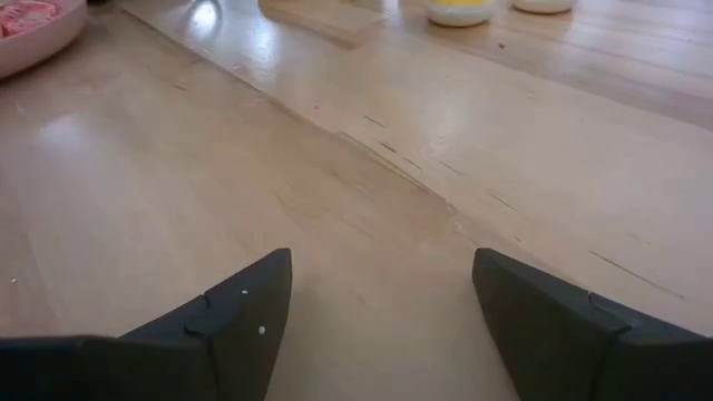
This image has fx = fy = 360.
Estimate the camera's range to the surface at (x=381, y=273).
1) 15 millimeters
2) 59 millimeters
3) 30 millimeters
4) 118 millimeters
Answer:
4
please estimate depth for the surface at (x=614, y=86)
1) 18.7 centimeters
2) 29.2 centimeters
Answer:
1
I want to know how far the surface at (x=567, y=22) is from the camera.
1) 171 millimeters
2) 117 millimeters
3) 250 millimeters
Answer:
3
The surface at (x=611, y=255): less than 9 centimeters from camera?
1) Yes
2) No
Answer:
2
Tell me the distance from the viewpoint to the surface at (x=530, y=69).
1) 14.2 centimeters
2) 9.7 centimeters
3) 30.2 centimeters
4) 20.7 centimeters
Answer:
4
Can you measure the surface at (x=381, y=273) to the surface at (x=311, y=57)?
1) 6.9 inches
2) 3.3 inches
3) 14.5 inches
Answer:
1
